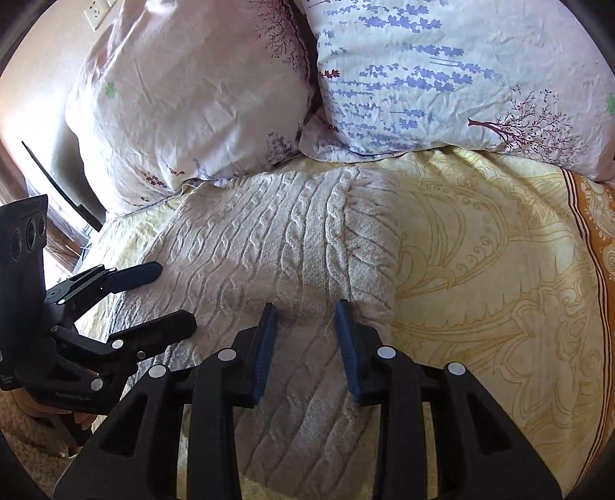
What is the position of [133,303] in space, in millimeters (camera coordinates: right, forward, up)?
(-142, 153, -44)

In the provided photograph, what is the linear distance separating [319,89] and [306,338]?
0.821 feet

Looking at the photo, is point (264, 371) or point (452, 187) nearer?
point (264, 371)

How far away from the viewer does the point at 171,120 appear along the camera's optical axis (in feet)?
0.68

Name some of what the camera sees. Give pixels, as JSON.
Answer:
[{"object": "cream cable-knit sweater", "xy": [269, 231]}]

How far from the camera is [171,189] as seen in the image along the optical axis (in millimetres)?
321

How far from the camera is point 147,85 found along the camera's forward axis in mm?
166

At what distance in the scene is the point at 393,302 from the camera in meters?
0.12

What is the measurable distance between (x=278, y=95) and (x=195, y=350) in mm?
232

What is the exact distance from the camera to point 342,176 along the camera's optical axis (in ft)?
0.55

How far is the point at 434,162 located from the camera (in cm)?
20.0

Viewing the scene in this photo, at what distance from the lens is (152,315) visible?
0.465ft

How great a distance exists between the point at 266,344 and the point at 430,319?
0.10m

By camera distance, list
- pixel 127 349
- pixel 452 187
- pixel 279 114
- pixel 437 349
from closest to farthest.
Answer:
pixel 127 349 → pixel 437 349 → pixel 452 187 → pixel 279 114

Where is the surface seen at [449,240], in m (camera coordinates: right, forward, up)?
(0.108, 0.157, 0.007)

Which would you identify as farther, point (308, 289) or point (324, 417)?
point (308, 289)

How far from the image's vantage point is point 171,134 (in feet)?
0.72

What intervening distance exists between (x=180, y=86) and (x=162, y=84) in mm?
23
